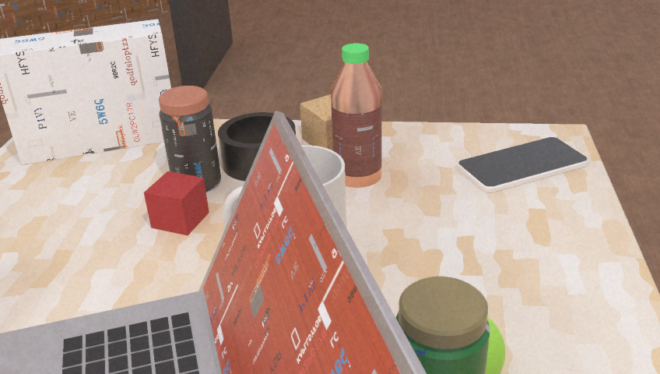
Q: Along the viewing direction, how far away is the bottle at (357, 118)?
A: 80.0 centimetres
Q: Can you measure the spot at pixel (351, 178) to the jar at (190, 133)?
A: 19.7 centimetres
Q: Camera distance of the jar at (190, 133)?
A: 80.3 centimetres
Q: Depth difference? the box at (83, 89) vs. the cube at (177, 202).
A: 14.5 centimetres
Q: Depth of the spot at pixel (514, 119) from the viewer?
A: 265.4 centimetres
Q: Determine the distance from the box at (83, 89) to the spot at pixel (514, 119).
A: 202.7 centimetres
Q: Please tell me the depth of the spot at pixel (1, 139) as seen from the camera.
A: 267.6 centimetres
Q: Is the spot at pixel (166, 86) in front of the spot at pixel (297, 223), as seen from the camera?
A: No
